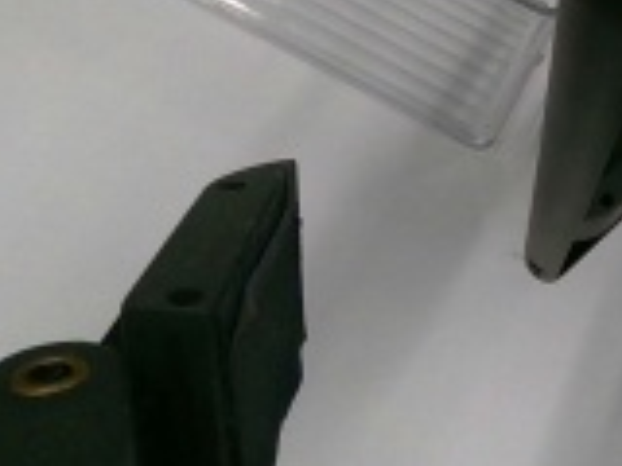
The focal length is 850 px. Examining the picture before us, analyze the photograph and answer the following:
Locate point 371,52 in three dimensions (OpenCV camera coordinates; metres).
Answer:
(0.025, -0.072, 0.335)

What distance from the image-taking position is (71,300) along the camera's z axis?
26.7 centimetres

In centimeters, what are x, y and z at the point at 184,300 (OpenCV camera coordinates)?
(-1.1, 0.6, 7.9)

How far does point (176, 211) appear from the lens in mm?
288

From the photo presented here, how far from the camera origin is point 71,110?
304mm

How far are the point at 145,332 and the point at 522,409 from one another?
21.1cm

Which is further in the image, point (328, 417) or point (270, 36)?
point (270, 36)

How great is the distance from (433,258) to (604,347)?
67 millimetres

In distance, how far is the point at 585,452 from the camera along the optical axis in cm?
26.0

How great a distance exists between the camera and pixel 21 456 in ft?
0.219

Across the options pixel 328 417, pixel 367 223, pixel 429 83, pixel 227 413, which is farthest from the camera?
pixel 429 83

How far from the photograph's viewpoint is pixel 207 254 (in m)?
0.086

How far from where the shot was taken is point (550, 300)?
0.287 meters

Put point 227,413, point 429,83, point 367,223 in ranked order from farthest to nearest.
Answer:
point 429,83 → point 367,223 → point 227,413

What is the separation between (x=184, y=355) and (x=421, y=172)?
0.241 m

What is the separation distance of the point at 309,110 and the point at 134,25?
0.073 meters

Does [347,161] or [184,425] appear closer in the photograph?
[184,425]

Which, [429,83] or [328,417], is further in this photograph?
[429,83]

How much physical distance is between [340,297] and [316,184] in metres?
0.045

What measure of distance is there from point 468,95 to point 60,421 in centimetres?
28.2

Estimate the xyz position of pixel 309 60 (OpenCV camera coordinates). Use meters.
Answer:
(0.000, -0.067, 0.329)

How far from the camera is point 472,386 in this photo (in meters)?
0.268

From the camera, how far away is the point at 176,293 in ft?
0.261
